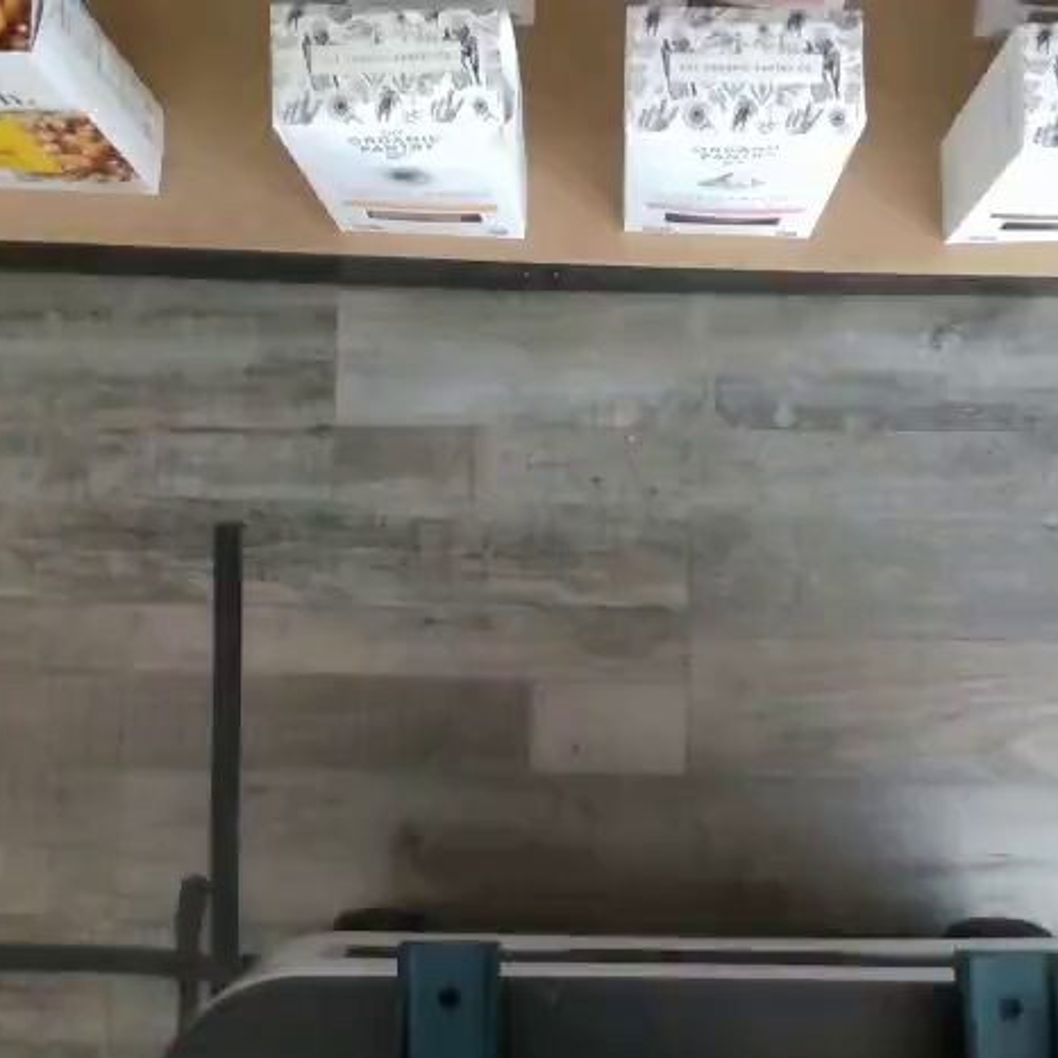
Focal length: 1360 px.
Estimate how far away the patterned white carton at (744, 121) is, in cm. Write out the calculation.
Actual span ~ 12.2 cm
Opposite edges: (625, 121), (866, 121)
Span in the image = 866 - 625 = 241 px
Depth = focal length * actual span / span in the image = 1360 * 12.2 / 241 = 68.8 cm
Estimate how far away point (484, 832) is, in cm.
92.6
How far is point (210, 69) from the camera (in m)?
0.889
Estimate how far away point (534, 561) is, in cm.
93.8
